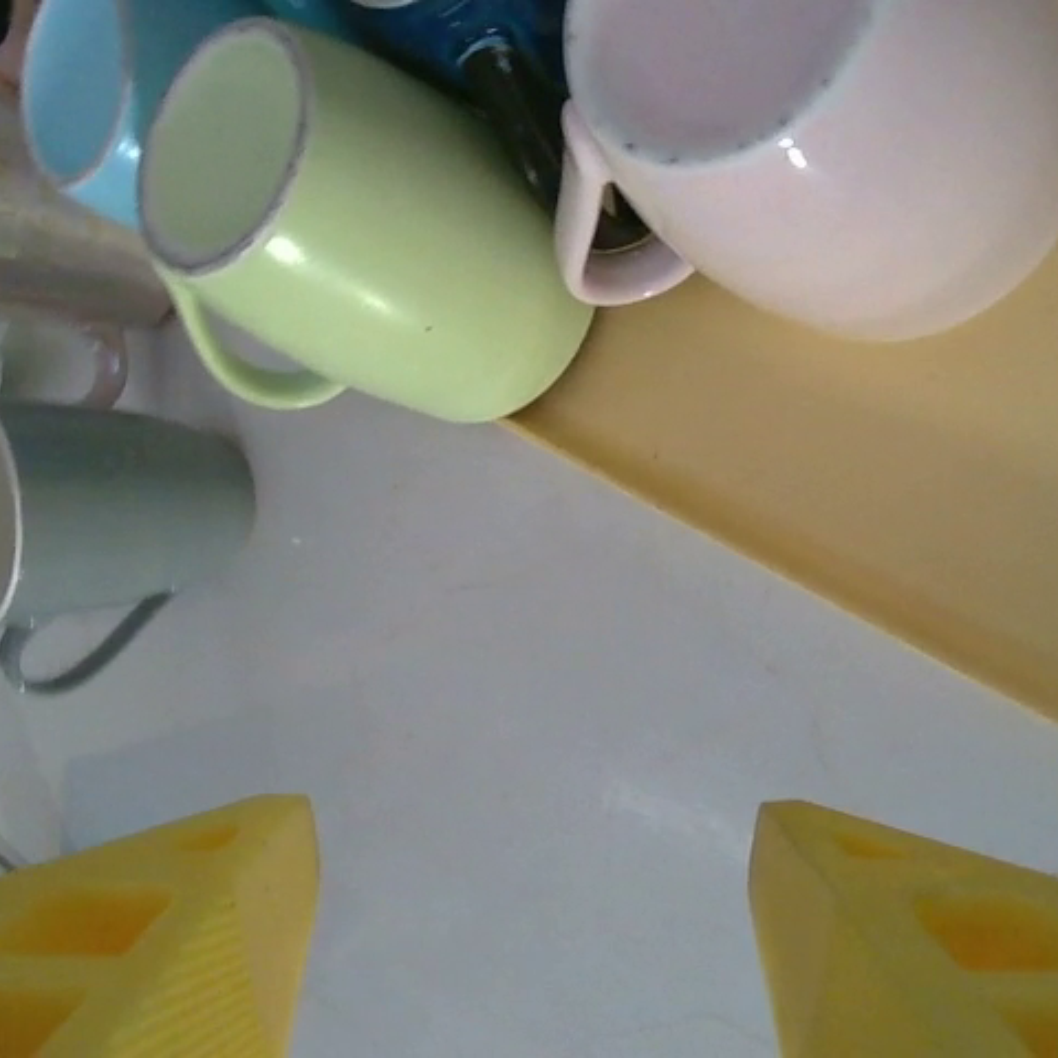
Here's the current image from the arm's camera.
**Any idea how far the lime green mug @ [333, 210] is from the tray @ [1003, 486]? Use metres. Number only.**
0.161

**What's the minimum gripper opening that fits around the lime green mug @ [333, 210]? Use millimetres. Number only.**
120

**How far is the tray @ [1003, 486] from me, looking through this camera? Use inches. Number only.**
7.7

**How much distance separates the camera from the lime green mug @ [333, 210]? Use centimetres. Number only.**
18.1

